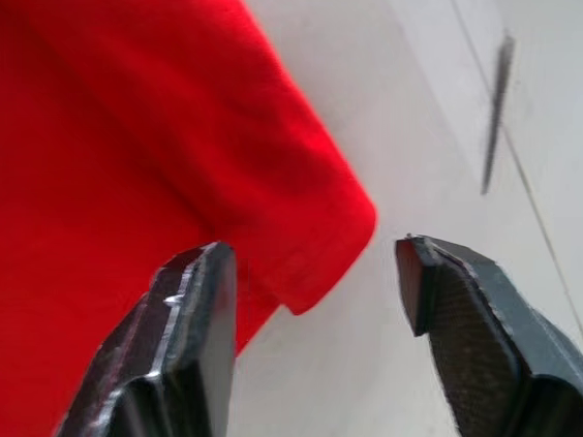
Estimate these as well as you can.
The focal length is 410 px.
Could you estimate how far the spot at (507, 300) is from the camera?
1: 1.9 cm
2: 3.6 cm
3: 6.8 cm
3
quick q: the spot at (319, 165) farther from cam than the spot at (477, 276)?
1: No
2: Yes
2
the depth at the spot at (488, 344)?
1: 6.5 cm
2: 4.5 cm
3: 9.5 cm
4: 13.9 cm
1
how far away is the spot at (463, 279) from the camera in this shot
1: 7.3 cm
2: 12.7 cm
1
